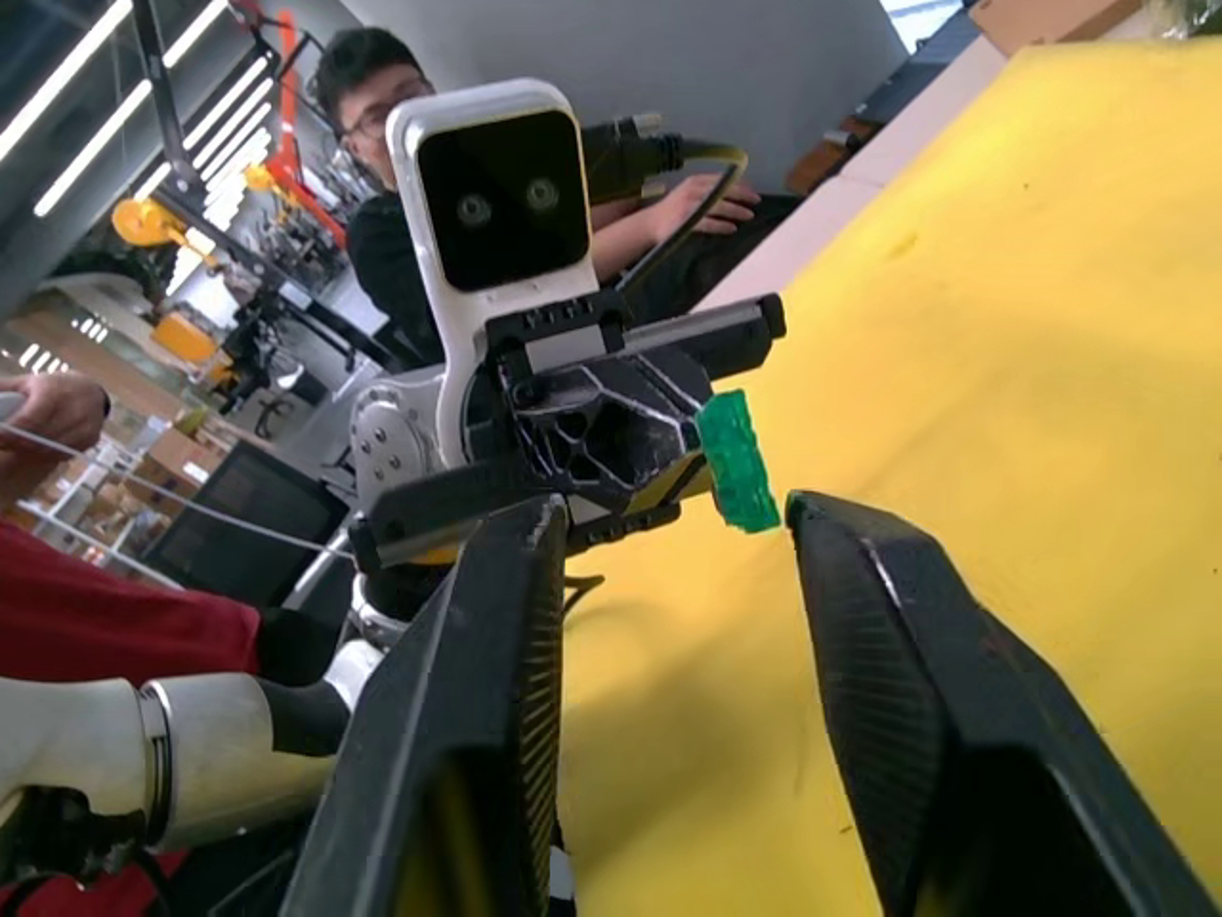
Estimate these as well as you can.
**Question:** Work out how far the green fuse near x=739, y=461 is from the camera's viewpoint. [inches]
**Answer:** 4.3 in

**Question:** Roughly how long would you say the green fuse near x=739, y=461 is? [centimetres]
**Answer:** 2.1 cm

